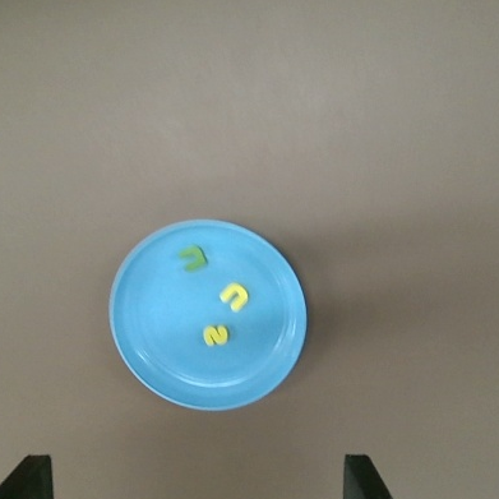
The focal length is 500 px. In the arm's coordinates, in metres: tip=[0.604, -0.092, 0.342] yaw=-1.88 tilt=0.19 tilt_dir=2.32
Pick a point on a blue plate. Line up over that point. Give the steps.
Blue plate: at (152, 338)
Where the gripper would land: (252, 257)
Error right in the picture ≈ -0.105 m
Error up in the picture ≈ -0.088 m
Picture right, in the arm's axes = (cos(yaw), sin(yaw)) = (cos(-1.88), sin(-1.88)) = (-0.304, -0.953)
Picture up, in the arm's axes = (-sin(yaw), cos(yaw)) = (0.953, -0.304)
Move = error right * picture right + error up * picture up = -0.105 * (-0.304, -0.953) + (-0.088) * (0.953, -0.304) = (-0.052, 0.127) m
Goal = tip + move = (0.604, -0.092) + (-0.052, 0.127) = (0.552, 0.035) m
Distance to move = sqrt((-0.052)^2 + 0.127^2) = 0.137 m
Already lined up (within 0.02 m)? 0.137 >= 0.02, so no
